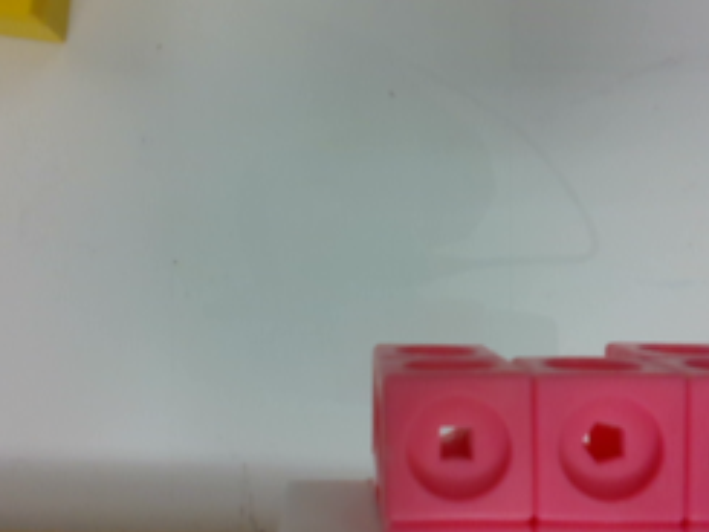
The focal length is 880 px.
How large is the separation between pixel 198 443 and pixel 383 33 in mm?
128

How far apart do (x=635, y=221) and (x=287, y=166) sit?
10.2 centimetres

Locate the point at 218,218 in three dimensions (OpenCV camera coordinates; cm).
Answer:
(-3.9, -1.4, 25.2)

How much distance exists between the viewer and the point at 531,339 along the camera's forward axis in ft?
0.842

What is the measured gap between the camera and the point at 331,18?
25.3 cm

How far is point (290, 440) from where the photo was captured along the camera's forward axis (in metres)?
0.254

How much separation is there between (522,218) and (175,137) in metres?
0.102

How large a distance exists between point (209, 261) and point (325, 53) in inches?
2.66

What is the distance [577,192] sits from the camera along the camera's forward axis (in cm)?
25.7

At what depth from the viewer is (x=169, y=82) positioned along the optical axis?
0.251 metres

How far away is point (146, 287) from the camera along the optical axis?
9.89 inches

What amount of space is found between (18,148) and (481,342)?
141 mm

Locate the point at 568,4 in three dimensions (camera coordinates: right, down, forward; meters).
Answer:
(0.061, -0.075, 0.256)

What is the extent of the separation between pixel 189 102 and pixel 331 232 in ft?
0.177

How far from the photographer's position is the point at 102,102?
250 mm

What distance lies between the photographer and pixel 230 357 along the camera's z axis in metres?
0.253

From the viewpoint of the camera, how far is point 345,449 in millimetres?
254

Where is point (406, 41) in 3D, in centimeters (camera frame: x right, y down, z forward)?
(1.5, -6.4, 25.4)
